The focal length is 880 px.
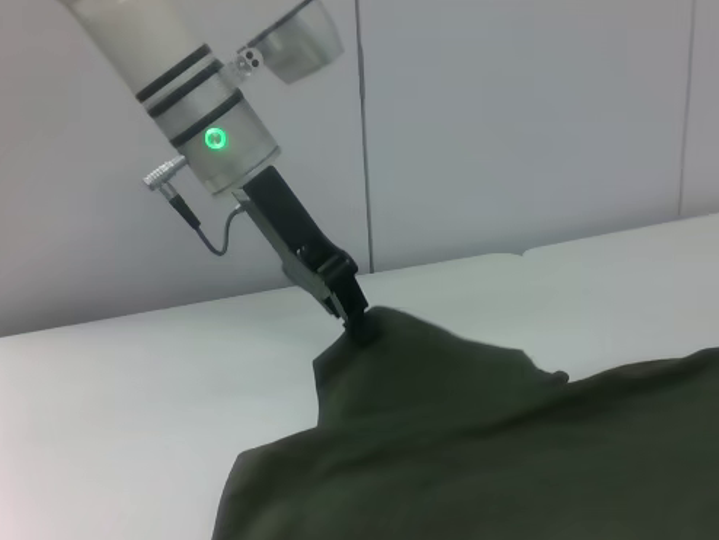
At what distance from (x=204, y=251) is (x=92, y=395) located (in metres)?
0.24

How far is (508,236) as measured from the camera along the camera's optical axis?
3.288 feet

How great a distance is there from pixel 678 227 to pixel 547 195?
16.1 cm

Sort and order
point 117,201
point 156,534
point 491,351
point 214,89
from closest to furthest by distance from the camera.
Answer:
1. point 156,534
2. point 214,89
3. point 491,351
4. point 117,201

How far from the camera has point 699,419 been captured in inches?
23.39

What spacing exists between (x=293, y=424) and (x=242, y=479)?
0.10 m

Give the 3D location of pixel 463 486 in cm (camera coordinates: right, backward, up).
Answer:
(6.3, -53.0, -13.1)

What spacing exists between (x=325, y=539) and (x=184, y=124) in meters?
0.29

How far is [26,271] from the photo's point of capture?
0.86 metres

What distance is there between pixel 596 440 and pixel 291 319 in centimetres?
34.0

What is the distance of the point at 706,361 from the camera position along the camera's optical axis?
26.72 inches

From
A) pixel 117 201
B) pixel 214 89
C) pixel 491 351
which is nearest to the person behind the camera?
pixel 214 89

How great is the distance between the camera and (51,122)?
82.3cm

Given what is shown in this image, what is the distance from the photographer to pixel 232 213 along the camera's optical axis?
0.89 meters

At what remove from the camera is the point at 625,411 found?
0.61 m

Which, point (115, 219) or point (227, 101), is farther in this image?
point (115, 219)

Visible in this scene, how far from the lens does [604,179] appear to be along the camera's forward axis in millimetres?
1017

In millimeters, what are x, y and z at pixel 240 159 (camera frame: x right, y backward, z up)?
(-84, -623, 78)

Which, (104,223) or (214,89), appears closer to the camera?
(214,89)

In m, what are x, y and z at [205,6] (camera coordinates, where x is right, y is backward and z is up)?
(-0.143, -0.832, 0.246)

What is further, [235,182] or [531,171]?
[531,171]

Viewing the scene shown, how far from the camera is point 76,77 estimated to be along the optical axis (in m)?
0.82

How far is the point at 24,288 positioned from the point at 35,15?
0.26 metres
